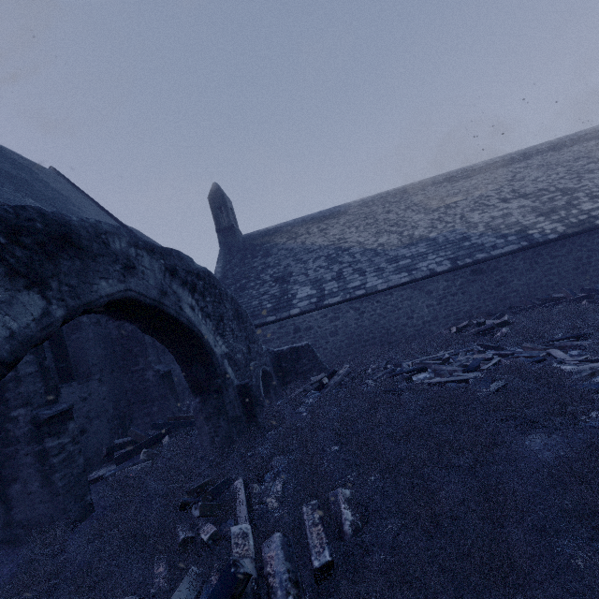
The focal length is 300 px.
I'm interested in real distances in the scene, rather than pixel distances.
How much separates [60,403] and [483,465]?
7.66 metres

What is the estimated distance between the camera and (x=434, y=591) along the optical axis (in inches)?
92.0

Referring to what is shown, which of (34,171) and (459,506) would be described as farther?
(34,171)

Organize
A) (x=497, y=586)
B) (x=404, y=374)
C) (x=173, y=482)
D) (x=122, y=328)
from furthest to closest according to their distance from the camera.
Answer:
(x=122, y=328) → (x=404, y=374) → (x=173, y=482) → (x=497, y=586)

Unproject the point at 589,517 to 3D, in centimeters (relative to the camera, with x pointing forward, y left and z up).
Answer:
(256, -248, -186)

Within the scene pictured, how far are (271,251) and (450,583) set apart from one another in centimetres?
1669

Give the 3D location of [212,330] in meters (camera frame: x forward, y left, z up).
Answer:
(6.99, 2.02, -0.73)

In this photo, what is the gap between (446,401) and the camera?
5641mm

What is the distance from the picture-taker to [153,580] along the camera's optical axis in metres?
3.24

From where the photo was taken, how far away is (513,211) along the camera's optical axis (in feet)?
48.8

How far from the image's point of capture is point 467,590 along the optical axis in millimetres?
2301

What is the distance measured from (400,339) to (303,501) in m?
10.3

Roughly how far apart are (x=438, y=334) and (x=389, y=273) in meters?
3.41

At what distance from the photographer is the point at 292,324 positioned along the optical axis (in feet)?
44.9

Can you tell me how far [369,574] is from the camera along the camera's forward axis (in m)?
2.68

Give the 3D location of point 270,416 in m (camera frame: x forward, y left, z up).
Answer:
(8.29, 0.82, -3.22)

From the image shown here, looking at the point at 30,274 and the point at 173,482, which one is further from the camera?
the point at 173,482

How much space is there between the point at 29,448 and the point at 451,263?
14.7 m

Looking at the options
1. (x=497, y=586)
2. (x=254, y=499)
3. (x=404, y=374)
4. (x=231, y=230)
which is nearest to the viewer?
(x=497, y=586)

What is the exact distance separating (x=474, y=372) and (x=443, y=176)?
54.7 feet

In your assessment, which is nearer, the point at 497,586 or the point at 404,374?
the point at 497,586

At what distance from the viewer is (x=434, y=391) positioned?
6.04m

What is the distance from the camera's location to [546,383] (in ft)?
17.5
